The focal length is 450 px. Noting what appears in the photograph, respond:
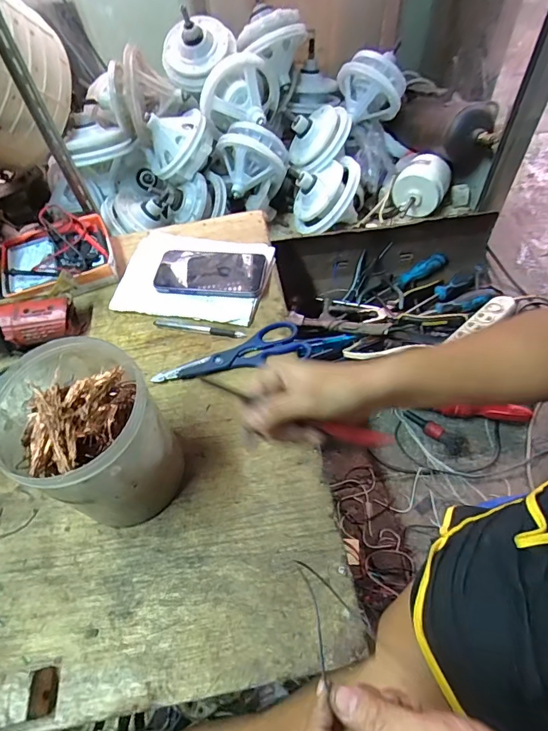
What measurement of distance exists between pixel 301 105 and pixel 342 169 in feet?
0.66

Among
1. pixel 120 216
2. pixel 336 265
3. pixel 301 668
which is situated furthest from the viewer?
pixel 336 265

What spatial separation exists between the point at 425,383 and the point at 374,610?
0.49 metres

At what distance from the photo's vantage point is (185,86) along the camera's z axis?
2.874ft

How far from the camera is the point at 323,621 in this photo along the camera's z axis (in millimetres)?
430

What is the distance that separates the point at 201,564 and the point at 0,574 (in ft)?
0.71

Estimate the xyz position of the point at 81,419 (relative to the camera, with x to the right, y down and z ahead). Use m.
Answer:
(-0.173, 0.048, 0.403)

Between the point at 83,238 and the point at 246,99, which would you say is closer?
the point at 83,238

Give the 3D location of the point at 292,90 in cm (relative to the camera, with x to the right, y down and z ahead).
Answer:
(3.9, -56.9, 92.8)

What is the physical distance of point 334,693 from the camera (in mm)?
249

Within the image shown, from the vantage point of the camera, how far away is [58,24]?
0.86 meters

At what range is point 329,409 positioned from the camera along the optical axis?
0.34 metres

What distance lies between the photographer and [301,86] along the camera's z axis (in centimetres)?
93.2

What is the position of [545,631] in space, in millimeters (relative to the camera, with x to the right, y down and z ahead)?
(232, 227, 383)

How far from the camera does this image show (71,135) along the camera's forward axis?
84.8cm

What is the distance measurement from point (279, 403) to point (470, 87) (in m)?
0.99

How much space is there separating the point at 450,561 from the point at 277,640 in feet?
0.65

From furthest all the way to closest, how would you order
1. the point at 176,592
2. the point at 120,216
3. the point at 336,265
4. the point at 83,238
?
1. the point at 336,265
2. the point at 120,216
3. the point at 83,238
4. the point at 176,592

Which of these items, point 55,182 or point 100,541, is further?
point 55,182

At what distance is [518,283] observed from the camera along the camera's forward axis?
41.17 inches

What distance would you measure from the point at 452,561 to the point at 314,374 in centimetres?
28.0

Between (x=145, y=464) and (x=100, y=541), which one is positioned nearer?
(x=145, y=464)

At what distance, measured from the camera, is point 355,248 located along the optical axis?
2.932 ft
